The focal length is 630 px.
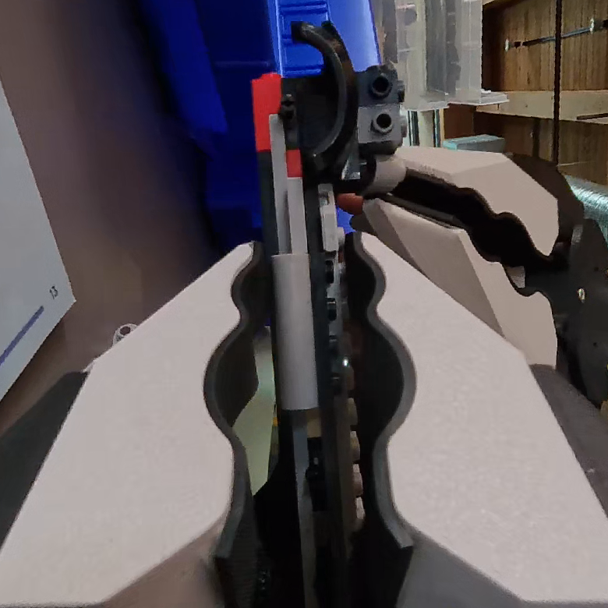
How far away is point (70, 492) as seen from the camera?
0.08 metres

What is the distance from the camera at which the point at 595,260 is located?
0.807 feet

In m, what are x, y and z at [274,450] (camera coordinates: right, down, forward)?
(-0.007, 0.037, 0.156)

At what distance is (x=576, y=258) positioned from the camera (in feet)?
0.76

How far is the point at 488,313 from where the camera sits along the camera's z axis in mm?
177

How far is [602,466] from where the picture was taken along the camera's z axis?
78mm

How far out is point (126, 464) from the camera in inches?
3.12

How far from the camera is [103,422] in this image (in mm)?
86

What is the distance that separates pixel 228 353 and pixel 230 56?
0.580 ft

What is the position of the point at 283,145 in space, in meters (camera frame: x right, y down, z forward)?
(-0.004, -0.035, 0.140)

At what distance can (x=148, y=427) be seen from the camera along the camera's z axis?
0.278 ft

